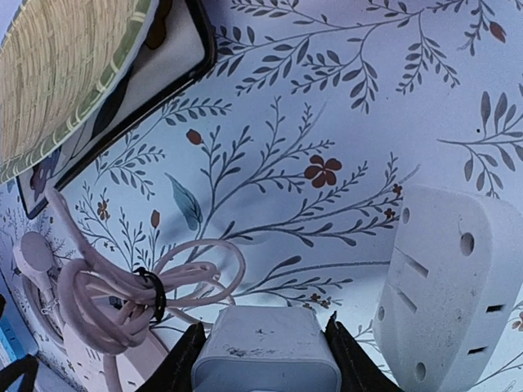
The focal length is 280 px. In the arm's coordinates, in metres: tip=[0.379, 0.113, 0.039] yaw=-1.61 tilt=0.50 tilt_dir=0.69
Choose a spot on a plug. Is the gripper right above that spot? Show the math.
Plug: pixel (265, 352)
Spot straight below the gripper: (266, 336)
Gap right in the picture ~ 0.007 m
Gap up in the picture ~ 0.008 m (measured in the arm's xy plane; from this camera angle, the point appears below the landing spot)
Picture right, in the arm's axes = (cos(yaw), sin(yaw)) = (cos(-1.61), sin(-1.61)) = (-0.039, -0.999)
Picture up, in the arm's axes = (-sin(yaw), cos(yaw)) = (0.999, -0.039)
Move = gap right * picture right + gap up * picture up = 0.007 * (-0.039, -0.999) + 0.008 * (0.999, -0.039) = (0.008, -0.007) m
Target = tip + move = (0.379, 0.113) + (0.008, -0.007) = (0.387, 0.106) m
Distance to move = sqrt(0.008**2 + (-0.007)**2) = 0.011 m
Lined up (within 0.02 m)? 0.011 < 0.02, so yes
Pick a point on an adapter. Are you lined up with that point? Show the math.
Adapter: pixel (450, 286)
Spot straight below the gripper: (266, 336)
Gap right in the picture ~ 0.057 m
Gap up in the picture ~ 0.029 m
Picture right, in the arm's axes = (cos(yaw), sin(yaw)) = (cos(-1.61), sin(-1.61)) = (-0.039, -0.999)
Picture up, in the arm's axes = (-sin(yaw), cos(yaw)) = (0.999, -0.039)
Move = gap right * picture right + gap up * picture up = 0.057 * (-0.039, -0.999) + 0.029 * (0.999, -0.039) = (0.027, -0.058) m
Target = tip + move = (0.379, 0.113) + (0.027, -0.058) = (0.406, 0.055) m
Distance to move = sqrt(0.027**2 + (-0.058)**2) = 0.064 m
Lined up (within 0.02 m)? 0.064 >= 0.02, so no
